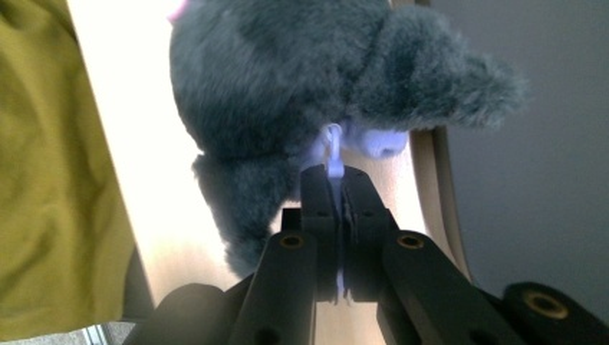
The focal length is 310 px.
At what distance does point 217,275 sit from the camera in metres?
0.17

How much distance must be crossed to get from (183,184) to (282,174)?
76 millimetres

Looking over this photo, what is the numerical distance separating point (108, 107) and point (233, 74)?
10.3cm

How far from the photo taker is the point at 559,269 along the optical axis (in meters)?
0.13

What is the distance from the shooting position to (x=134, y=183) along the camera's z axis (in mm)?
166

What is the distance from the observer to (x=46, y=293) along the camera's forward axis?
9.48 inches

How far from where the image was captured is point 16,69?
20.0 centimetres

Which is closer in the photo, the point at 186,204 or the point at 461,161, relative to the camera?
the point at 461,161

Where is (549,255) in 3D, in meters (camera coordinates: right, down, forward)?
(0.105, 0.035, 0.132)

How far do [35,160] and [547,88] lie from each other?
299 mm

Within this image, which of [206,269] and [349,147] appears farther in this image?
[206,269]

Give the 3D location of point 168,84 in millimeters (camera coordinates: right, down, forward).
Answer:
(-65, -43, 150)

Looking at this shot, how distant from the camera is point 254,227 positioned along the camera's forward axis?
108 mm

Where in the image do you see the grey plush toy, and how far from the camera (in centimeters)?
(316, 86), 9.4 centimeters

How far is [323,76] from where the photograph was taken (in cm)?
9.9

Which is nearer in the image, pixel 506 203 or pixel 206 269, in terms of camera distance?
pixel 506 203

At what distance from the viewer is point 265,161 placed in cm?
10.7

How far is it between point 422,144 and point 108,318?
29.1 centimetres
